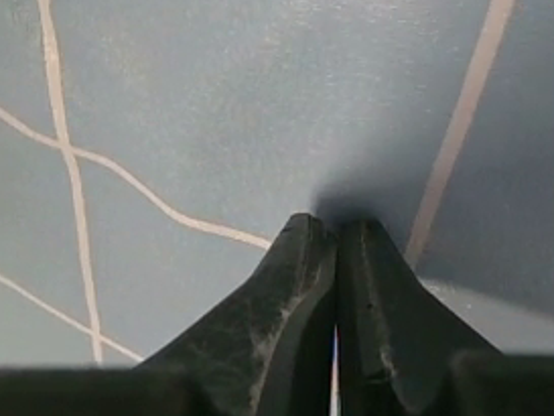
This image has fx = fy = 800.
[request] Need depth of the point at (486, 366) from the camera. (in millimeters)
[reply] 35 mm
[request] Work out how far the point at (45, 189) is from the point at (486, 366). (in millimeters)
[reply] 193 mm
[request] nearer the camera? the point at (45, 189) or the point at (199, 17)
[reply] the point at (199, 17)
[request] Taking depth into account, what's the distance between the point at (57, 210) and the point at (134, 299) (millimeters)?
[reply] 31 mm
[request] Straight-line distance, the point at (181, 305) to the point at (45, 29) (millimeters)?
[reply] 78 mm
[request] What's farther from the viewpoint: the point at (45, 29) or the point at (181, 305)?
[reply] the point at (181, 305)
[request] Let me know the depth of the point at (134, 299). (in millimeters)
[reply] 224 mm
